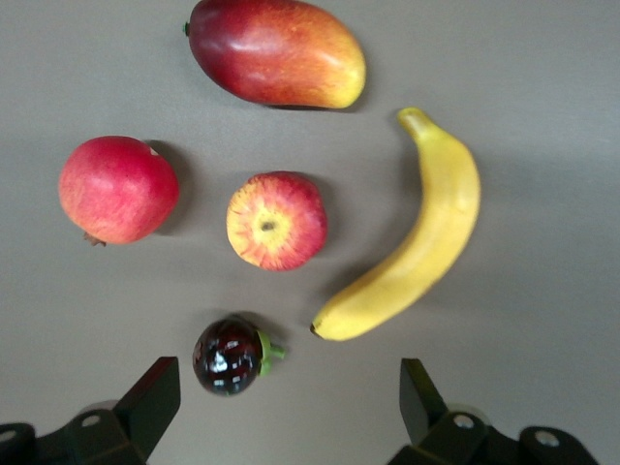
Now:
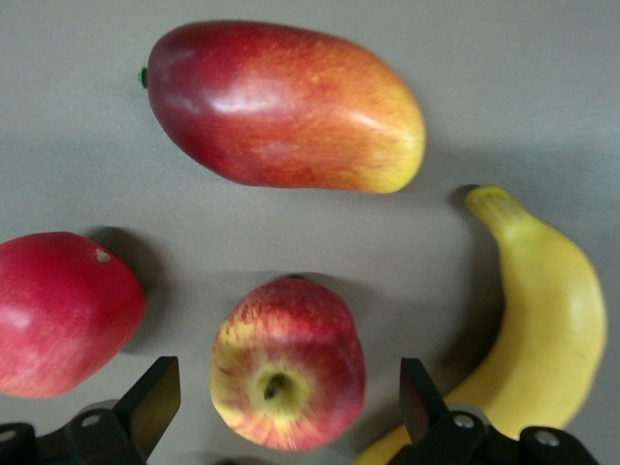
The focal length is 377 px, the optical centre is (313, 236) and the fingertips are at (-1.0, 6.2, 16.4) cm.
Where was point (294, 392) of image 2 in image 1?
[280, 229]
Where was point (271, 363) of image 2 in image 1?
[266, 208]
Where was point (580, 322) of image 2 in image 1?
[463, 190]
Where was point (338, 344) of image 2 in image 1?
[308, 196]
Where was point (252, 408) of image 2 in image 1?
[254, 237]
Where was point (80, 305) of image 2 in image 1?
[144, 175]
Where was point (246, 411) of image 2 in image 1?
[250, 239]
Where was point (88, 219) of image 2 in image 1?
[139, 134]
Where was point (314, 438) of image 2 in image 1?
[293, 257]
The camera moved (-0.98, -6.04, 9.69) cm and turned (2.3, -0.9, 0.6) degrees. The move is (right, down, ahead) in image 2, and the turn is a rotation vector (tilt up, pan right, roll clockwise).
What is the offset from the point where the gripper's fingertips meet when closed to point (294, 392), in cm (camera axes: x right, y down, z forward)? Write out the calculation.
In image 1: (280, 229)
Lens distortion: small
Corrected for the turn = (280, 229) rotated by (-2.3, 0.9, -0.6) degrees = (286, 244)
Parallax in y = 244 - 392 = -148 px
Pixels from centre = 244 - 236 = 8 px
Depth = (focal length * move down - pixels from centre * move ahead) / parallax = (377 * (-6.04) - 8 * 9.69) / (-148) = (-2277.08 - 77.52) / (-148) = -2354.6 / (-148) = 15.9 cm
Right of the camera = (x - centre x) * depth / focal length = (294 - 313) * 15.9 / 377 = -0.8 cm
Down from the camera = (y - centre y) * depth / focal length = (392 - 236) * 15.9 / 377 = 6.6 cm
Offset = (right, down, depth) - fingertips = (-0.8, 6.6, 15.9) - (-1.0, 6.2, 16.4) = (0.2, 0.4, -0.5) cm
Between the fingers? yes
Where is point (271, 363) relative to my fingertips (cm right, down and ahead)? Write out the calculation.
In image 1: (266, 208)
Lens distortion: small
Corrected for the turn = (266, 208) rotated by (-2.3, 0.9, -0.6) degrees = (272, 224)
Parallax in y = 224 - 363 = -139 px
Pixels from centre = 224 - 236 = -12 px
Depth = (focal length * move down - pixels from centre * move ahead) / parallax = (377 * (-6.04) - (-12) * 9.69) / (-139) = (-2277.08 - (-116.28)) / (-139) = -2160.8 / (-139) = 15.5 cm
Right of the camera = (x - centre x) * depth / focal length = (271 - 313) * 15.5 / 377 = -1.7 cm
Down from the camera = (y - centre y) * depth / focal length = (363 - 236) * 15.5 / 377 = 5.2 cm
Offset = (right, down, depth) - fingertips = (-1.7, 5.2, 15.5) - (-1.0, 6.2, 16.4) = (-0.7, -1.0, -0.9) cm
Between the fingers? maybe
